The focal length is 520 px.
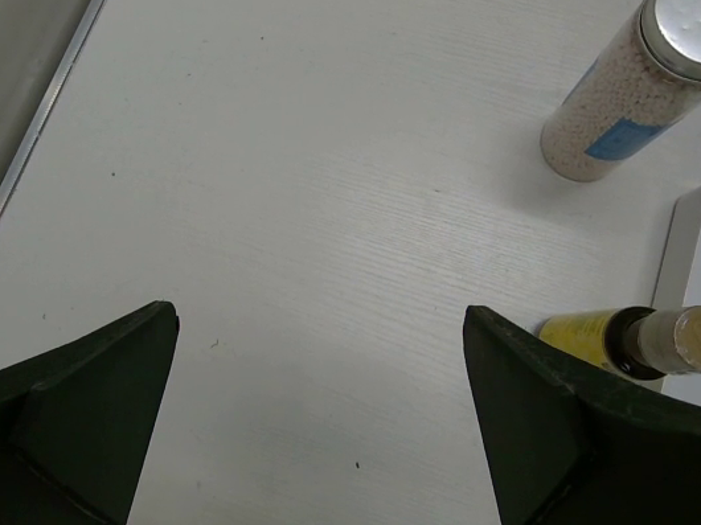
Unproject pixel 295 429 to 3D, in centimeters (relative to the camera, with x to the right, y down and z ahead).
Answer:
(-3.7, 11.2, 35.0)

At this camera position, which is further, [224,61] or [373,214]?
[224,61]

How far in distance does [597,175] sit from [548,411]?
0.32 meters

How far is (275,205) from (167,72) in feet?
0.47

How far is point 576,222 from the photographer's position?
37.6 centimetres

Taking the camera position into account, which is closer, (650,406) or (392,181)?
(650,406)

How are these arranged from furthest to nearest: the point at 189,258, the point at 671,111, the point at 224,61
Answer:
the point at 224,61, the point at 189,258, the point at 671,111

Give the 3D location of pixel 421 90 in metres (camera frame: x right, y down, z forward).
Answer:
(0.054, -0.132, 0.397)

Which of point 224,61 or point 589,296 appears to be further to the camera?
point 224,61

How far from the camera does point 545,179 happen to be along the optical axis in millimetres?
383

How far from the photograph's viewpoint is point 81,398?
0.10m

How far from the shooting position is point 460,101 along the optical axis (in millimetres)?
395

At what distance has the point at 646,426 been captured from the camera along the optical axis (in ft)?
0.21

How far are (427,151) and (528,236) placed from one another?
0.10 m

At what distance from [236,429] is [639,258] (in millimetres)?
306

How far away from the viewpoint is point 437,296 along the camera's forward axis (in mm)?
366

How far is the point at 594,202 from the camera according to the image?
37.9 cm

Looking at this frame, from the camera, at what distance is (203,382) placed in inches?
14.03

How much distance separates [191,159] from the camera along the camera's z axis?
0.39 meters

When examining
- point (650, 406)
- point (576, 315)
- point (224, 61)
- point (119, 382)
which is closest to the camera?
point (650, 406)

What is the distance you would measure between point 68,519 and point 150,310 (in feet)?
0.18

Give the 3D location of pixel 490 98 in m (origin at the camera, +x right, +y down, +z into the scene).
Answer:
(0.106, -0.125, 0.395)

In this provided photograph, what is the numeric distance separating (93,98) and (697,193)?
44.8 cm
